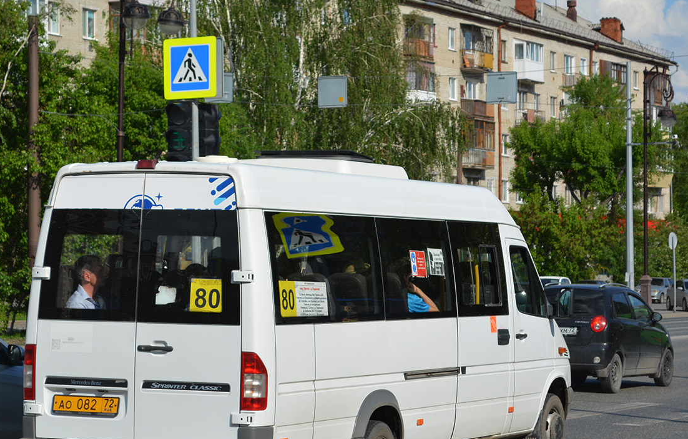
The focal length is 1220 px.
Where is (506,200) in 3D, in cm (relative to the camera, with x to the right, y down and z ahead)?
(1022, -120, 7768)

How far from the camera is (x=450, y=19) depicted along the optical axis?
243 feet

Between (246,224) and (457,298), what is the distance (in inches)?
103

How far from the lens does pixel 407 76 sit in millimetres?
54985

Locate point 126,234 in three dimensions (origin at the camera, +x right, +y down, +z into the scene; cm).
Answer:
(-147, 10, 822)

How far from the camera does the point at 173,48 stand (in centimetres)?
1641

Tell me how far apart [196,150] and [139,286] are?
830 centimetres

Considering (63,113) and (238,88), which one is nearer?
(63,113)

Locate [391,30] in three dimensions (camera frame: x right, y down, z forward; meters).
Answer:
(1.75, -6.92, 44.97)

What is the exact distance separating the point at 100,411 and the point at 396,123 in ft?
123

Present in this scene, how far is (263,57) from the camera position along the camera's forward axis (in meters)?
41.5

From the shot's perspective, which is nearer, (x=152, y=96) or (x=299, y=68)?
(x=152, y=96)

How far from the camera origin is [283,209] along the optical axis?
325 inches

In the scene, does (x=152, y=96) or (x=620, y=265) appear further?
(x=620, y=265)

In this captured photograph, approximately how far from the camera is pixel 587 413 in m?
15.4

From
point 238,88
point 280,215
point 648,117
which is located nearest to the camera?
point 280,215

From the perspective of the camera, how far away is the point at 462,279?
10.1 meters

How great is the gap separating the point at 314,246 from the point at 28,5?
2326 centimetres

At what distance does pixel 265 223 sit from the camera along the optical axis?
8057 millimetres

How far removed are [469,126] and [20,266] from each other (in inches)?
935

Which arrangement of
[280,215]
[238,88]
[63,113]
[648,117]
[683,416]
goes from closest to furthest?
[280,215]
[683,416]
[63,113]
[238,88]
[648,117]

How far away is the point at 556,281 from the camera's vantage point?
44942 mm

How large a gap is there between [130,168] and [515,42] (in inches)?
2891
